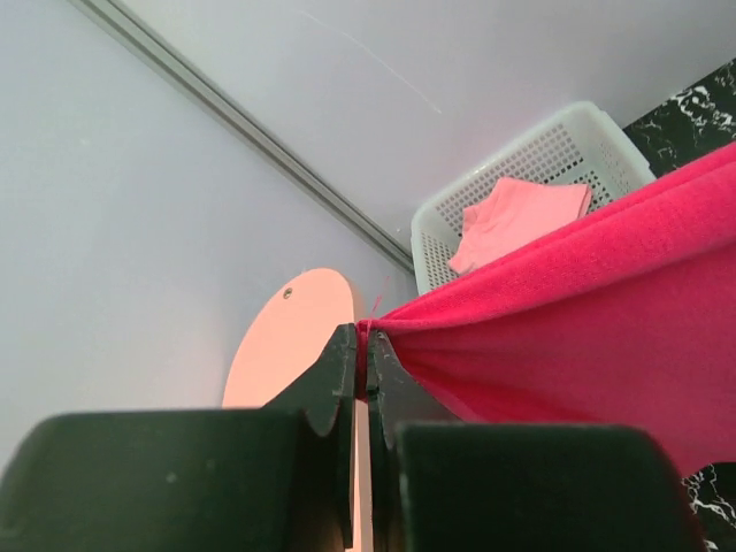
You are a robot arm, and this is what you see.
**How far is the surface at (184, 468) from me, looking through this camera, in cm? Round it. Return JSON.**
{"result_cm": 3}

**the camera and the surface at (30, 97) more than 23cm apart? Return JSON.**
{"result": true}

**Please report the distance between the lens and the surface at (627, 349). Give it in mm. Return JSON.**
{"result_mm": 169}

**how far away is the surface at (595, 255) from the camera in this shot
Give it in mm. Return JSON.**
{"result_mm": 149}

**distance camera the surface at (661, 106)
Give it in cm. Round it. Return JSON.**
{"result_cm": 70}

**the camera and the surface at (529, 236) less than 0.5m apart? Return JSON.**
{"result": false}

